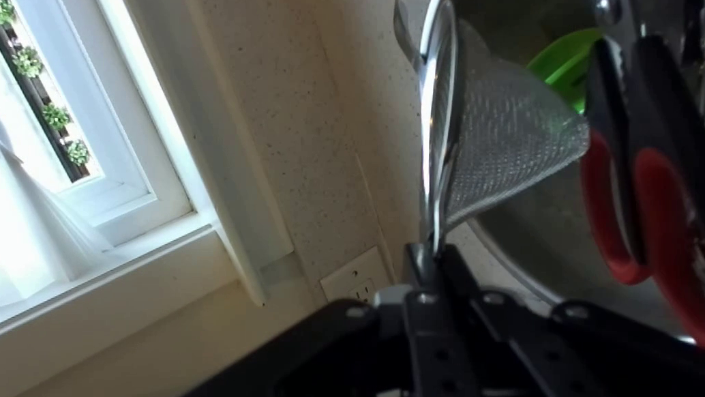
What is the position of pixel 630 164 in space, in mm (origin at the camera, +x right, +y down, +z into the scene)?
(102, -12, 187)

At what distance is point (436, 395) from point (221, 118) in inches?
16.16

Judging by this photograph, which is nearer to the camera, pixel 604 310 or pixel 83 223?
pixel 604 310

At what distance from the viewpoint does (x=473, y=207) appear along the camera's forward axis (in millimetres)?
155

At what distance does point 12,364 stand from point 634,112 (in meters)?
0.478

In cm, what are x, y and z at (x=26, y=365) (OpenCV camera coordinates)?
(-27.8, 14.2, 41.3)

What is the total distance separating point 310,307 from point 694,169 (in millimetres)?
452

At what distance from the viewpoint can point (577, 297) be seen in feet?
0.835

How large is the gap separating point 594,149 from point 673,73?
0.161 ft

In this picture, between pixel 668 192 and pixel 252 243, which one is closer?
pixel 668 192

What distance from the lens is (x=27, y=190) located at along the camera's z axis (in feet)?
1.413

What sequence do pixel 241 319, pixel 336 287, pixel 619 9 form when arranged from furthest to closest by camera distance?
pixel 336 287 → pixel 241 319 → pixel 619 9

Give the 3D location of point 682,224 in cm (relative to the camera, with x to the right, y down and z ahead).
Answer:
(11.7, 1.0, 18.2)

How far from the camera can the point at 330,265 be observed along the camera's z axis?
54.7 centimetres

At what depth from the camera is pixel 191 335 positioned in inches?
19.26

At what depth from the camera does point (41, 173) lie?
1.443ft

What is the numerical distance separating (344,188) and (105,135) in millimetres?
261

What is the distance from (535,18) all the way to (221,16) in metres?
0.296

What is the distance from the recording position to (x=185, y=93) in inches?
16.88

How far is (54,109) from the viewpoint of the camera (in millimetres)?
506

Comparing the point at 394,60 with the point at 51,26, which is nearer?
the point at 394,60

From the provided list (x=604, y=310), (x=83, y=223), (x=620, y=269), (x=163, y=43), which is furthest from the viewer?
(x=83, y=223)

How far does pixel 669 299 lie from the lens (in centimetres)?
19.1
